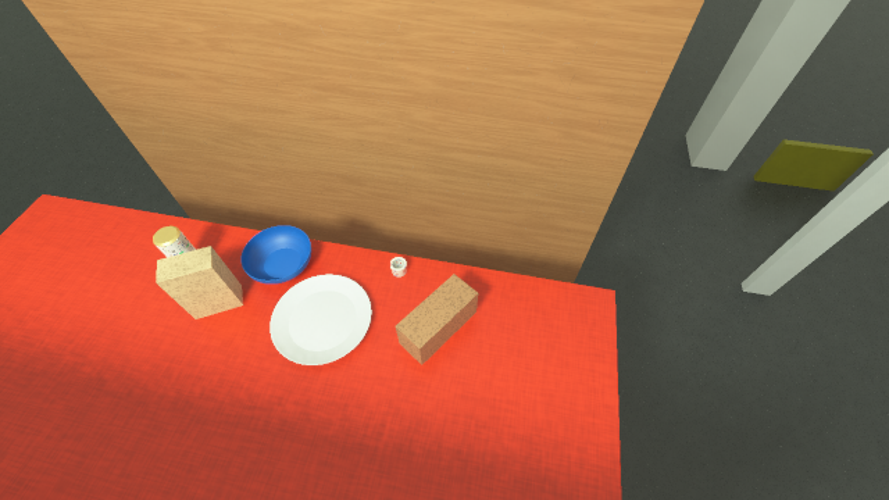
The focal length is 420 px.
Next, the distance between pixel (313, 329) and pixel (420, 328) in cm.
24.5 cm
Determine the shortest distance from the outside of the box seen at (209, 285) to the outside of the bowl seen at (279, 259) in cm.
2.3 cm
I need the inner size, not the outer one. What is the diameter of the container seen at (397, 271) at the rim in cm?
2.8 cm
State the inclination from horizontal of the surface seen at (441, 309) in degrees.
0°
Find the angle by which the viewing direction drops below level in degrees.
54°
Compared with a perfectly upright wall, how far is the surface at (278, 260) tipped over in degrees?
90°
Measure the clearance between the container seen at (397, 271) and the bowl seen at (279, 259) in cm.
18.1 cm
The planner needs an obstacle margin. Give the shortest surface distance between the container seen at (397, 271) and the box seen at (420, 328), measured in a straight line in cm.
11.3 cm
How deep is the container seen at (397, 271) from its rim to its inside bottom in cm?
2.6 cm
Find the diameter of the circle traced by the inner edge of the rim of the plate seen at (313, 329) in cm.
20.6 cm
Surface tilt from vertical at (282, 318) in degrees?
70°
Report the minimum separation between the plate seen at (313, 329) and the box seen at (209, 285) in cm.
7.9 cm
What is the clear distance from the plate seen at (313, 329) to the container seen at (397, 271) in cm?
7.6 cm
